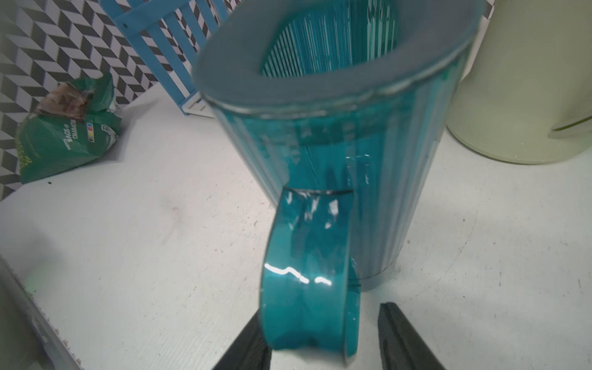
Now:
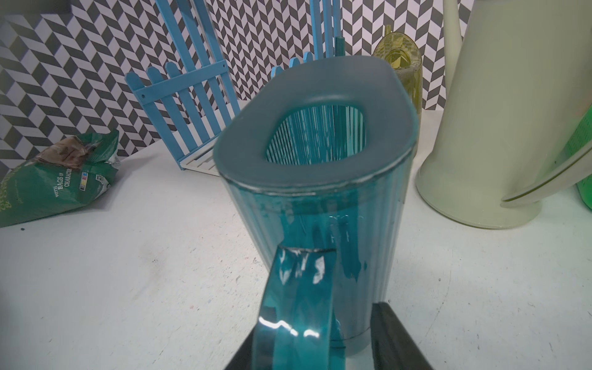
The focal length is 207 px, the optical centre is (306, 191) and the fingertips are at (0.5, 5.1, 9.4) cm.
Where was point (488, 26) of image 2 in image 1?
out of view
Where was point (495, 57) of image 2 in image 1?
out of view
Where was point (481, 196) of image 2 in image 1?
[524, 126]
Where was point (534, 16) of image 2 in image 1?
out of view
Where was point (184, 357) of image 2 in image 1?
[215, 292]
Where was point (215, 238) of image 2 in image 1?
[229, 185]
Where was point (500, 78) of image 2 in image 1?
out of view
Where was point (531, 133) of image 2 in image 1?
out of view
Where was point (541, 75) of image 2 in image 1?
out of view
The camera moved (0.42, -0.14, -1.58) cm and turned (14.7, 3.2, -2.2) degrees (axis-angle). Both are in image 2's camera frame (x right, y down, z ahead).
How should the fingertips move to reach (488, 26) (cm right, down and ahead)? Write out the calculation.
In image 1: out of view, so can't triangulate
Depth by eye ~ 16.8 cm
Right of the camera ~ 14.7 cm
Down from the camera ~ -12.5 cm
From the fingertips = (right, down, depth) - fingertips = (14.7, -12.5, 16.8) - (0.5, 5.1, 9.4) = (14.2, -17.6, 7.4) cm
Between the fingers? no
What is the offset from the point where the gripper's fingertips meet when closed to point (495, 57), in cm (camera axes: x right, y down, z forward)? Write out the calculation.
In image 1: out of view, so can't triangulate
Depth by eye ~ 16.7 cm
Right of the camera ~ 15.2 cm
Down from the camera ~ -10.1 cm
From the fingertips = (right, down, depth) - fingertips = (15.2, -10.1, 16.7) - (0.5, 5.1, 9.4) = (14.7, -15.2, 7.3) cm
Between the fingers? no
